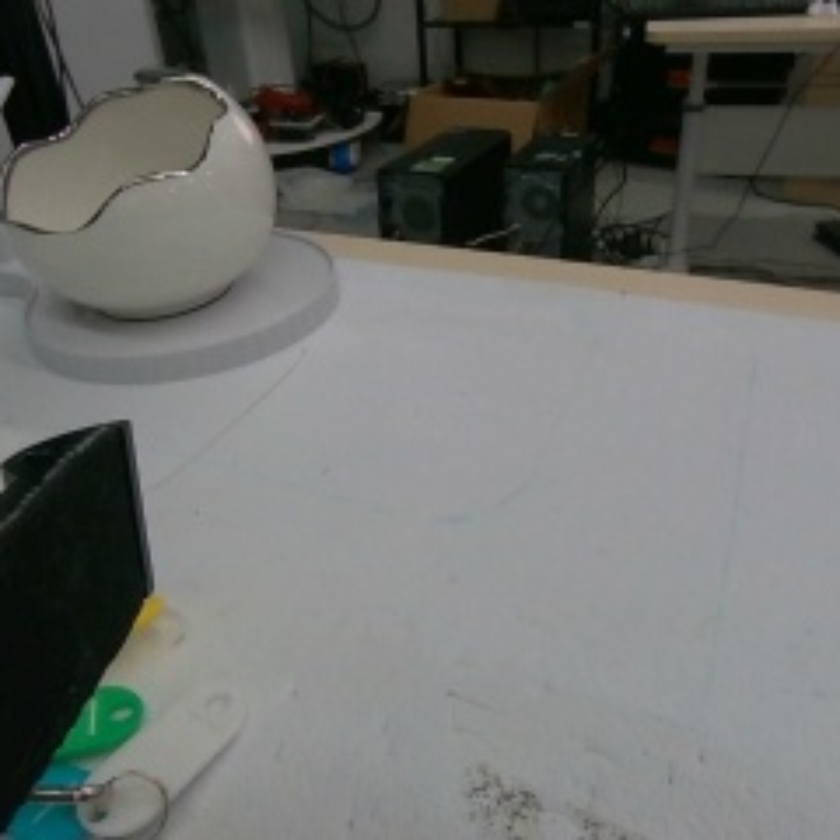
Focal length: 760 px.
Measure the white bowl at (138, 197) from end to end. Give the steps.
Physical size: about 12.6 cm
Edges: (34, 276), (258, 133)
Size in pixels = sqrt((258 - 34)^2 + (276 - 133)^2) = 266 px
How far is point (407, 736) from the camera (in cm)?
19.8
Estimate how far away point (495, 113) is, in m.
2.401
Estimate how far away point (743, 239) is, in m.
2.094
